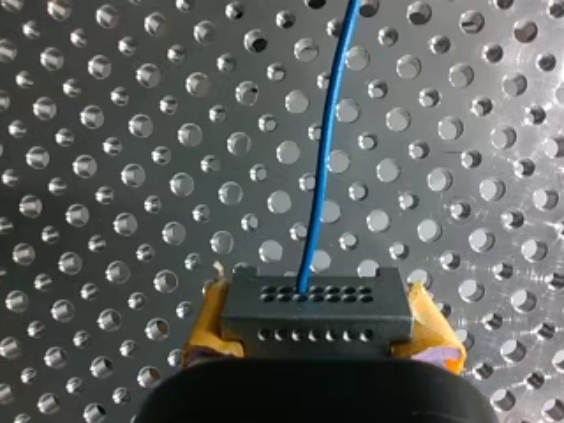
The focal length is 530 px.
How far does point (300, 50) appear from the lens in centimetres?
21.0

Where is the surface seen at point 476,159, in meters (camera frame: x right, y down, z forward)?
(0.076, -0.020, 0.204)

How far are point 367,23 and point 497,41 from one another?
0.050 meters

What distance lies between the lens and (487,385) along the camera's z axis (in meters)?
0.204

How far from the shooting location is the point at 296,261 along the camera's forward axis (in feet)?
0.695

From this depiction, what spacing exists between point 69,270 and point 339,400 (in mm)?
176

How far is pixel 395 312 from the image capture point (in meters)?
0.113

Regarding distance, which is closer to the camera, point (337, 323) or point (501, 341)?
point (337, 323)

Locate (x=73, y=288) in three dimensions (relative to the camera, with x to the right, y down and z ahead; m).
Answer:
(-0.086, 0.032, 0.222)

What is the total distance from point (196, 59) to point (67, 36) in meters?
0.053

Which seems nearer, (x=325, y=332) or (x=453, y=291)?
(x=325, y=332)

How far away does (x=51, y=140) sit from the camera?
8.71 inches

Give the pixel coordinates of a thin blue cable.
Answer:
(325,148)

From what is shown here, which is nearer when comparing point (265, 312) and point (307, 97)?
point (265, 312)

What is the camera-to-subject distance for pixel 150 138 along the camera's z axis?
216 millimetres

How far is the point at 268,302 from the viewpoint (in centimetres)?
12.0

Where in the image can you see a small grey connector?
(316, 309)

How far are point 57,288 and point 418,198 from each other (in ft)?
0.496

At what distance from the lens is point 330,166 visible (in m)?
0.209
